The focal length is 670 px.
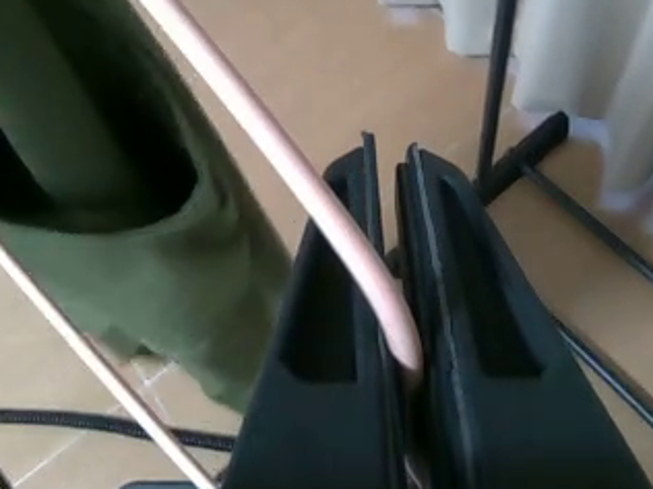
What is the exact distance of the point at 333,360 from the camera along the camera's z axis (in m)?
0.089

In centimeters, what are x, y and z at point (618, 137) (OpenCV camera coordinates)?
(42.5, -15.7, 95.4)

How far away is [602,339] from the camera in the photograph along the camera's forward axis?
95.9cm

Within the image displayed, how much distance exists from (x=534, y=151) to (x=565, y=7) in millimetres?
291

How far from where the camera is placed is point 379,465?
7.6cm

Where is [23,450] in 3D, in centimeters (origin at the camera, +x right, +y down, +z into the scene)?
(-45.9, 31.2, 104.7)

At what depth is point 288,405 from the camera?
8.2 centimetres

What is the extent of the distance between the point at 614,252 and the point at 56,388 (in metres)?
0.880

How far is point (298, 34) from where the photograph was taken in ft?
4.121

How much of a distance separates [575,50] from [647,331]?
1.340 ft

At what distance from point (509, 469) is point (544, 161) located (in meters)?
1.059

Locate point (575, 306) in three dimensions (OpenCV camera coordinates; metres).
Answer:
(0.366, 0.090, 0.981)

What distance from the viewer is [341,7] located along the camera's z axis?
4.100 feet

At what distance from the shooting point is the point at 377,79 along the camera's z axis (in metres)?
1.180

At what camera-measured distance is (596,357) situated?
0.945m

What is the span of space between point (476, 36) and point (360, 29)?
0.247m

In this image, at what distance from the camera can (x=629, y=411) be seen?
92.1cm

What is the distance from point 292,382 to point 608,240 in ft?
3.282
